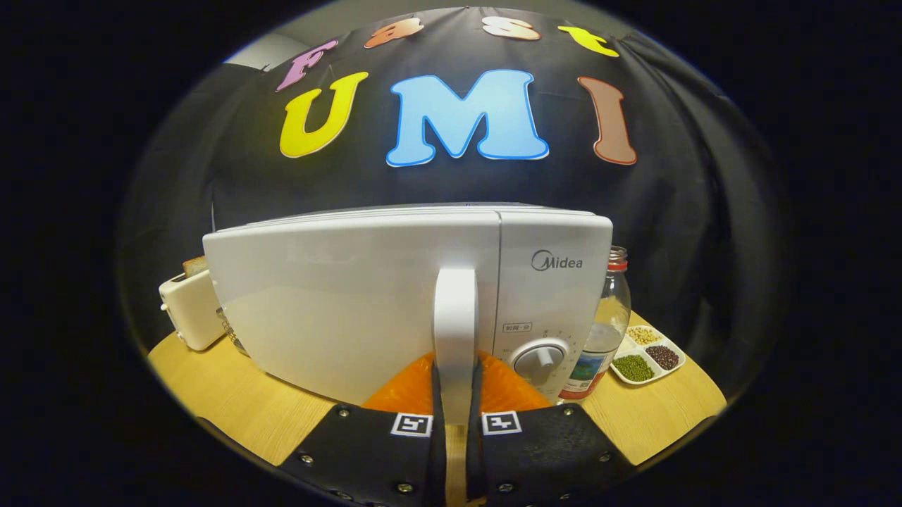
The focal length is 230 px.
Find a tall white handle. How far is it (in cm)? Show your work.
Position in the image: (455, 308)
Endpoints: (434, 346), (476, 346)
Apparent size = 476 − 434 = 42 px
Real size ≈ 2.0 cm
Distance = focal length × real size ÷ apparent size = 230 × 2.0 ÷ 42 = 11.0 cm
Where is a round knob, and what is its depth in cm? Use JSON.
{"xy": [540, 360], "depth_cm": 13.0}
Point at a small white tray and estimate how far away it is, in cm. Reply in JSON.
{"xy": [631, 349], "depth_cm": 25.6}
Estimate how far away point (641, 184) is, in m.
0.384
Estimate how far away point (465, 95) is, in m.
0.383
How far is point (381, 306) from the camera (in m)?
0.126
